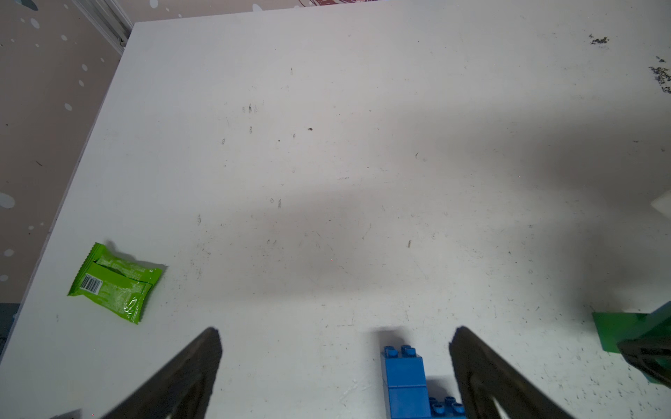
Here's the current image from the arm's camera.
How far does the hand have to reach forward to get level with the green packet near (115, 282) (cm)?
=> 12.4 cm
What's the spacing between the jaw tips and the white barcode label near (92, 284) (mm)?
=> 298 mm
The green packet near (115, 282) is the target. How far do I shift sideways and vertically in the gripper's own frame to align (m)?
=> left: 0.230 m / down: 0.093 m
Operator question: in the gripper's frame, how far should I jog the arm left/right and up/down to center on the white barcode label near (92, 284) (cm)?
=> left: 25.5 cm / down: 9.4 cm
